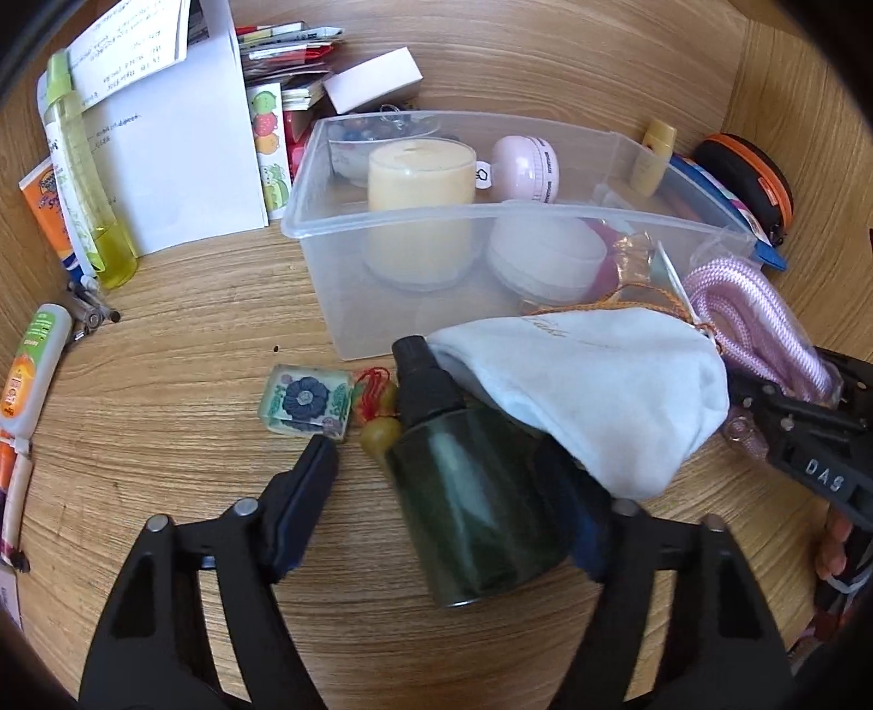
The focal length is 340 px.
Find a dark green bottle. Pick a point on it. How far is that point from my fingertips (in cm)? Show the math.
Where the fingertips would meet: pixel (435, 440), depth ≈ 13.1 cm
Dark green bottle: pixel (477, 516), depth ≈ 7.8 cm
Ahead = object depth - fingertip depth = 7.8 - 13.1 = -5.3 cm
Right of the fingertips ≈ 1.1 cm
Down from the fingertips ≈ 0.7 cm
Distance = √(ahead² + right² + down²) = √((-5.3)² + 1.1² + 0.7²) = 5.5 cm
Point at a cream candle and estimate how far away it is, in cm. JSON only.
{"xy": [413, 171], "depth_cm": 13.0}
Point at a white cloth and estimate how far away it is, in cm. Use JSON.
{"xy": [628, 388], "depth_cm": 6.6}
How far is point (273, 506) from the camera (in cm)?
7.1
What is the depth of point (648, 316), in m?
0.11
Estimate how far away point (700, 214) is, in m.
0.17
